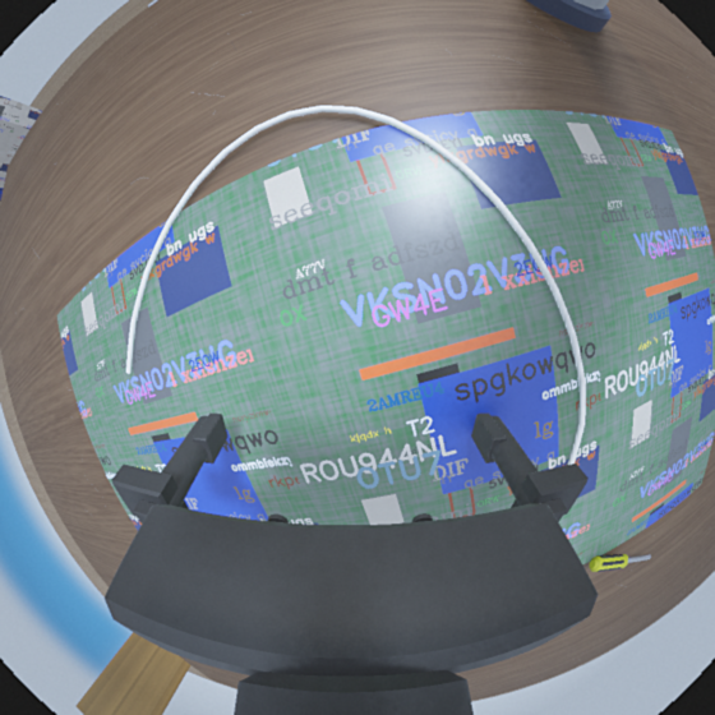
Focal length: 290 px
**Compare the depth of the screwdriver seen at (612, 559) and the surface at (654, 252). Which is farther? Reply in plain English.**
Of the pair the screwdriver seen at (612, 559) and the surface at (654, 252), the one farther out is the screwdriver seen at (612, 559).

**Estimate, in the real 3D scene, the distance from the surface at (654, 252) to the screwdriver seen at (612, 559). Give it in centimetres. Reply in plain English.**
The Euclidean distance from the surface at (654, 252) to the screwdriver seen at (612, 559) measures 21.2 centimetres.

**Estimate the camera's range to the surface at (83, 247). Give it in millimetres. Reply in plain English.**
The estimated depth of the surface at (83, 247) from the camera is 135 millimetres.

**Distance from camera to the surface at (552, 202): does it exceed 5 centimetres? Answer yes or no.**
Yes.

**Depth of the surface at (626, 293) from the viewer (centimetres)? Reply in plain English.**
The depth of the surface at (626, 293) is 10.1 centimetres.

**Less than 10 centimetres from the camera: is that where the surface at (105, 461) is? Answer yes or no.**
No.

